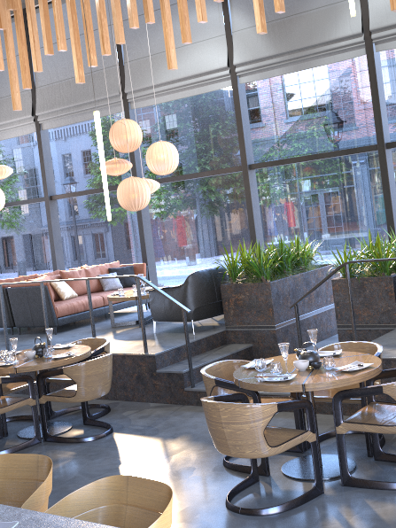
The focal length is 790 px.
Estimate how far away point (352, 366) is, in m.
5.563
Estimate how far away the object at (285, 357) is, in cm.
565.4
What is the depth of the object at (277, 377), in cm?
555.7
